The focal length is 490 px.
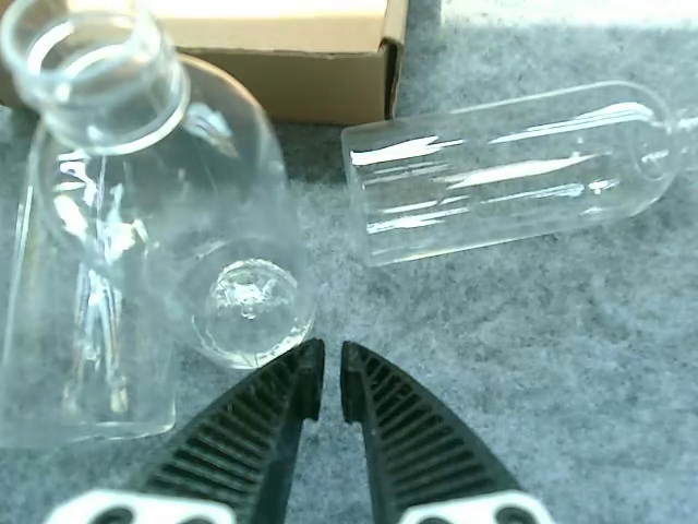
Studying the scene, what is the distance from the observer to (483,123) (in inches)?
7.01

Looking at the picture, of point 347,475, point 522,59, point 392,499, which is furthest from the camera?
point 522,59

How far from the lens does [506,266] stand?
161 millimetres

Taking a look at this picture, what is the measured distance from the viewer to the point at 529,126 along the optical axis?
17.7cm

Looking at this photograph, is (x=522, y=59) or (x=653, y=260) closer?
(x=653, y=260)

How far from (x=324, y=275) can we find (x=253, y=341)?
0.03 m

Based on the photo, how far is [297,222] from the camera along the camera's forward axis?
16.9 centimetres

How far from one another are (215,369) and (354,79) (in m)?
0.10

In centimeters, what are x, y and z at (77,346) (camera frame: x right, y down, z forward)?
(-9.2, 2.7, 16.0)

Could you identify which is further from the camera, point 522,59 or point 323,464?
point 522,59

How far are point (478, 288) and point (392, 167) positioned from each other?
0.05 metres

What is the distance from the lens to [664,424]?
0.469 feet

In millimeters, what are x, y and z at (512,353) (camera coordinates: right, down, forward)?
(47, 28, 152)

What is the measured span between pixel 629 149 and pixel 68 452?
20.8 cm

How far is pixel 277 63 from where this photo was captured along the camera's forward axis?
0.15 meters

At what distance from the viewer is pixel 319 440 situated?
147mm

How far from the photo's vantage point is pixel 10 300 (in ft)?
0.55

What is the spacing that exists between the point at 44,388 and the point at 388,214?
0.407 ft

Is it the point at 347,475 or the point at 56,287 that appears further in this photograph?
the point at 56,287

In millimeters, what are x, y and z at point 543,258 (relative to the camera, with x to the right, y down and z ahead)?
(60, -1, 161)

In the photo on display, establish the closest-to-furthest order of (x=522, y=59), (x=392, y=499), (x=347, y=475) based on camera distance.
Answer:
(x=392, y=499) → (x=347, y=475) → (x=522, y=59)

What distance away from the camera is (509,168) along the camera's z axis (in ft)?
0.56
